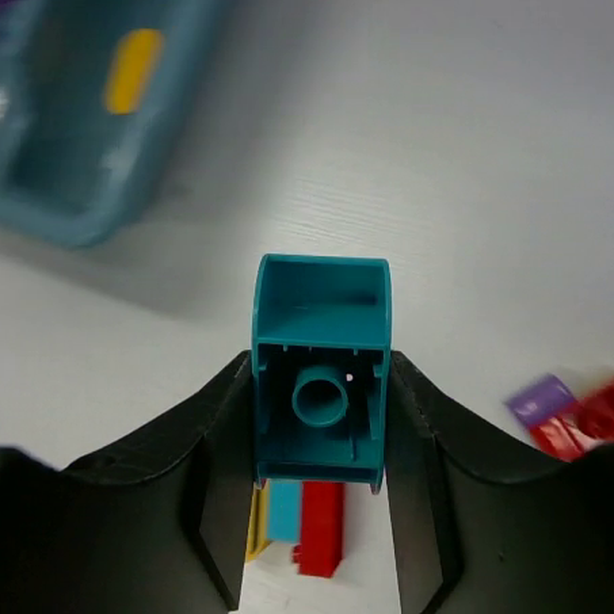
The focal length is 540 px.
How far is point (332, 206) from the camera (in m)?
0.35
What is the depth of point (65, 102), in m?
0.38
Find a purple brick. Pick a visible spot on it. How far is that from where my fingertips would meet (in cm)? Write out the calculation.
Where the fingertips would meet: at (319, 361), depth ~ 14.9 cm
Purple brick: at (548, 396), depth ~ 28.1 cm
Ahead = object depth - fingertip depth = 28.1 - 14.9 = 13.2 cm
Right of the fingertips ~ 12.1 cm
Down from the fingertips ~ 3.7 cm
Distance = sqrt(ahead**2 + right**2 + down**2) = sqrt(13.2**2 + 12.1**2 + 3.7**2) = 18.3 cm
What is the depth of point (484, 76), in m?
0.34
